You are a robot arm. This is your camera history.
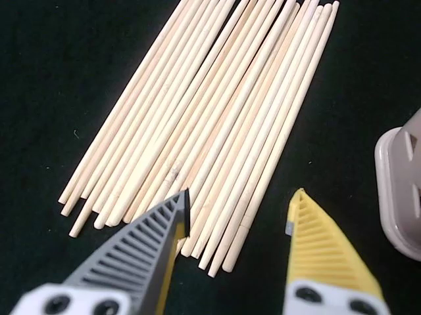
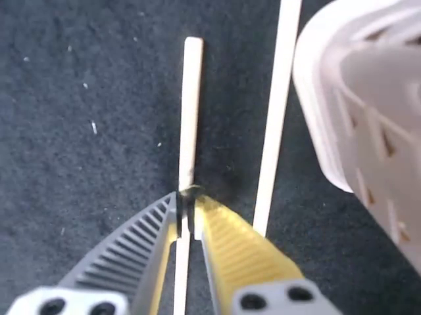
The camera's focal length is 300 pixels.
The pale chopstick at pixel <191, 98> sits 0.11 meters from the camera.
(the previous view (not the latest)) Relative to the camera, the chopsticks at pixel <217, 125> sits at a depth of 0.18 meters.
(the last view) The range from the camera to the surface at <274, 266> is 0.09 meters.
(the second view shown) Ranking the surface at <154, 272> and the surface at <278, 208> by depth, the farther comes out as the surface at <278, 208>.
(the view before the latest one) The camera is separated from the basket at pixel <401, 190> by 0.15 meters.
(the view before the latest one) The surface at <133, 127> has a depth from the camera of 0.19 meters.
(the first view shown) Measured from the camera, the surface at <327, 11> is 0.20 meters away.
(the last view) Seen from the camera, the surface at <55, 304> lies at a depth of 0.07 meters.
